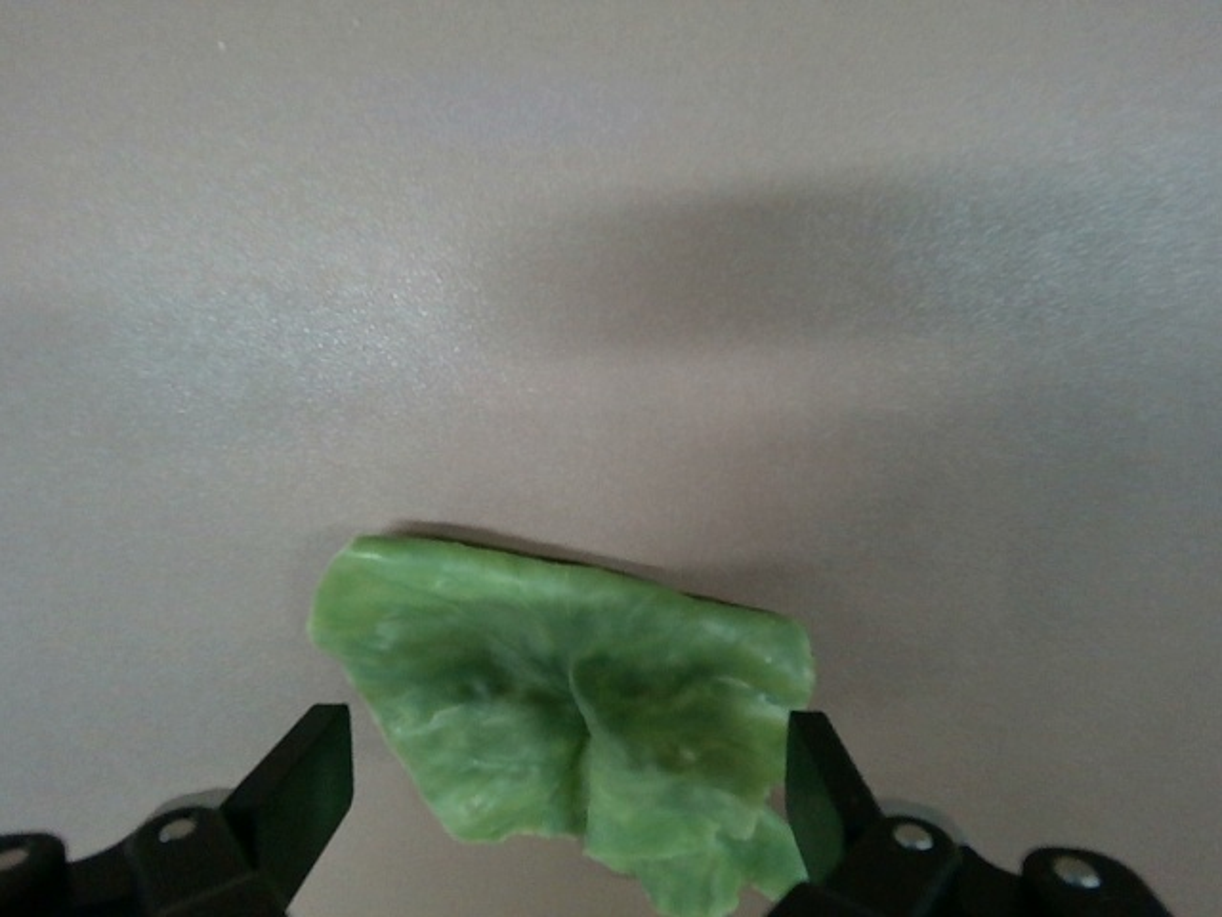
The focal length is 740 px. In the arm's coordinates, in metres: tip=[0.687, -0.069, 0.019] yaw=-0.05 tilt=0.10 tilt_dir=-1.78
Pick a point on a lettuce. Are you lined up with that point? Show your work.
Lettuce: pixel (575, 698)
Going straight down, the gripper lands at: (575, 713)
Error right in the picture: about 0.000 m
Error up in the picture: about 0.004 m
Picture right, in the arm's axes = (cos(yaw), sin(yaw)) = (cos(-0.05), sin(-0.05)) = (0.999, -0.050)
Picture up, in the arm's axes = (-sin(yaw), cos(yaw)) = (0.050, 0.999)
Move = error right * picture right + error up * picture up = 0.000 * (0.999, -0.050) + 0.004 * (0.050, 0.999) = (0.000, 0.004) m
Target = tip + move = (0.687, -0.069) + (0.000, 0.004) = (0.687, -0.065) m
Distance to move = sqrt(0.000^2 + 0.004^2) = 0.004 m
Lined up (within 0.02 m)? 0.004 < 0.02, so yes
